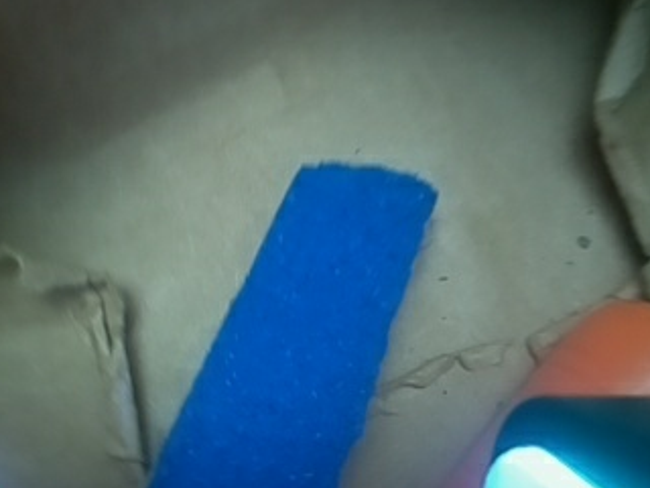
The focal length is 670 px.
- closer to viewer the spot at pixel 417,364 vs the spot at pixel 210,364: The spot at pixel 210,364
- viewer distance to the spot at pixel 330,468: 10.9 centimetres
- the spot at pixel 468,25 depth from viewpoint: 14.7 centimetres
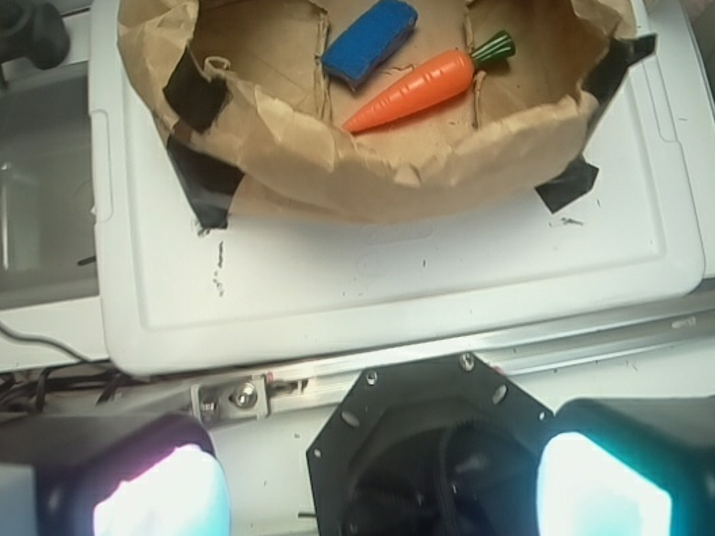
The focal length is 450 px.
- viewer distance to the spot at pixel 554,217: 29.6 centimetres
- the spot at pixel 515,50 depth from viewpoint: 29.4 centimetres
